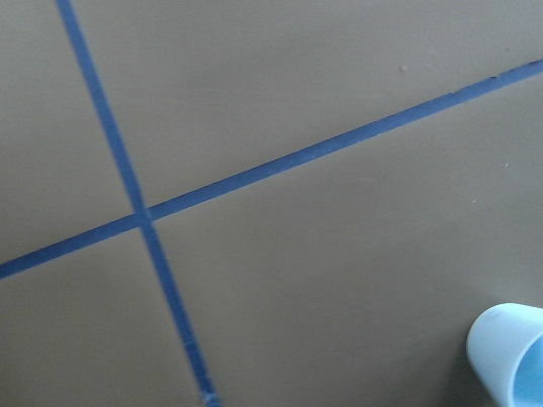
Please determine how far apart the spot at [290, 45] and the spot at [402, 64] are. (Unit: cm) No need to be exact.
Approximately 8 cm
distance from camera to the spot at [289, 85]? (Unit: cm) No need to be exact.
Approximately 33 cm
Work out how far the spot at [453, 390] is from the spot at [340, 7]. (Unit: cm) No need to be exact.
Approximately 28 cm
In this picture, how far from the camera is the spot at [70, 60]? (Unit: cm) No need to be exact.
Approximately 33 cm
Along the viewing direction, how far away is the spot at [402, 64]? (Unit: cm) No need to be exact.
Approximately 33 cm
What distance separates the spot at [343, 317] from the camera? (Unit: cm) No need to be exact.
Approximately 33 cm
